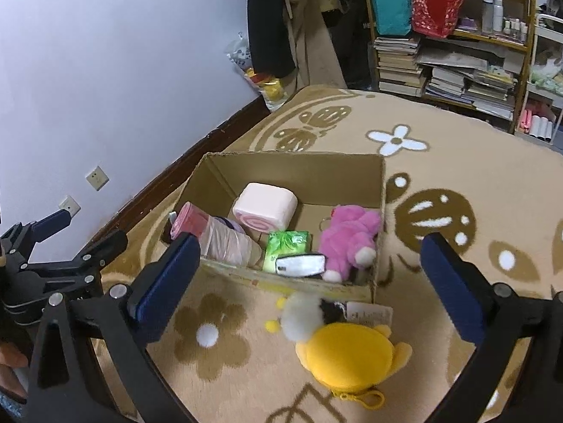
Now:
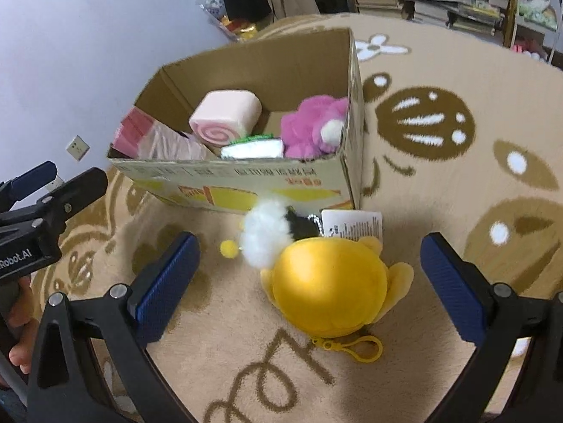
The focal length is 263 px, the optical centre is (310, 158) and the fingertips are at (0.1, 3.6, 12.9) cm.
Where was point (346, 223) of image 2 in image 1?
[365, 311]
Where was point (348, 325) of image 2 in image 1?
[361, 384]
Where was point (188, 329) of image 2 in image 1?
[227, 380]
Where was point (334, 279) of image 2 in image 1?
[353, 353]
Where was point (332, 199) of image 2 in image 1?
[357, 298]
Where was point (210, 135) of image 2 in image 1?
[252, 224]
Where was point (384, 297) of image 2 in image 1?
[389, 366]
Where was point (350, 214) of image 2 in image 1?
[369, 306]
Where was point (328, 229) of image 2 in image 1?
[350, 314]
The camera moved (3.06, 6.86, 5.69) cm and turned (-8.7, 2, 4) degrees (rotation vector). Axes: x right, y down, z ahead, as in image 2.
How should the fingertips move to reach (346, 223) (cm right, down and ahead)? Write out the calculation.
In image 1: (365, 311)
Lens distortion: too large to triangulate
Depth by eye ≈ 21.3 cm
Right of the camera ≈ 3.0 cm
Down from the camera ≈ 5.4 cm
From the fingertips = (right, down, depth) − fingertips = (3.0, 5.4, 21.3) − (0.1, 3.6, 12.9) = (2.9, 1.8, 8.4) cm
Between the fingers? no
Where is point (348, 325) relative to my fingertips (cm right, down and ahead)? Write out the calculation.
In image 1: (361, 384)
Lens distortion: too large to triangulate
Depth by eye ≈ 15.4 cm
Right of the camera ≈ 2.6 cm
Down from the camera ≈ 11.5 cm
From the fingertips = (right, down, depth) − fingertips = (2.6, 11.5, 15.4) − (0.1, 3.6, 12.9) = (2.5, 7.9, 2.5) cm
Between the fingers? no
